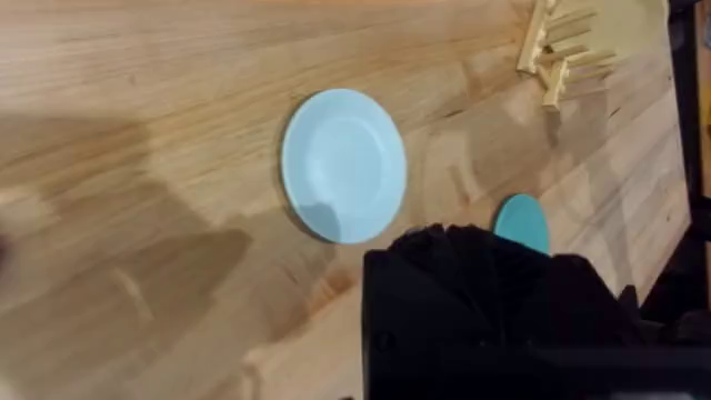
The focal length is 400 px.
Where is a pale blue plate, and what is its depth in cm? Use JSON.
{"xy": [344, 165], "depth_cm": 30.4}
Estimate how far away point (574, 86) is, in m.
0.555
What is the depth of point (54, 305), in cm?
19.5
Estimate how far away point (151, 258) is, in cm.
22.3
